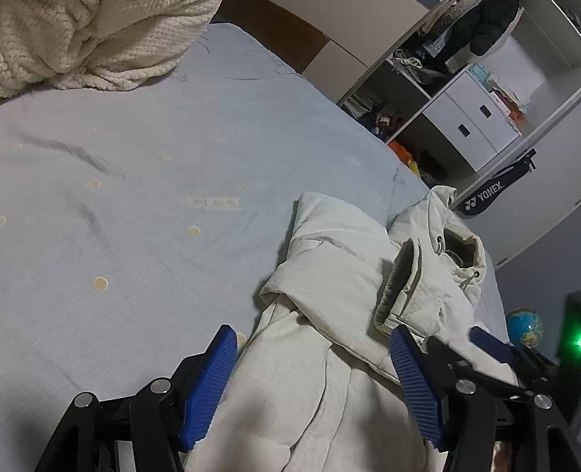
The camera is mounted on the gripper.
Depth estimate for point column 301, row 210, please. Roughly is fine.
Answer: Roughly 38 centimetres from the viewpoint.
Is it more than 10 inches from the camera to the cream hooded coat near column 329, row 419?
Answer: Nope.
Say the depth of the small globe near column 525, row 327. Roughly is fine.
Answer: Depth: 115 centimetres.
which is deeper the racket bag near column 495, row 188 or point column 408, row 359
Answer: The racket bag near column 495, row 188, it's more distant.
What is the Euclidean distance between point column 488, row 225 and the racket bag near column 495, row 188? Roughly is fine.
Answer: Estimated: 35 centimetres.
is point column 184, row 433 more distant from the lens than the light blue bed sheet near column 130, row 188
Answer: Nope.
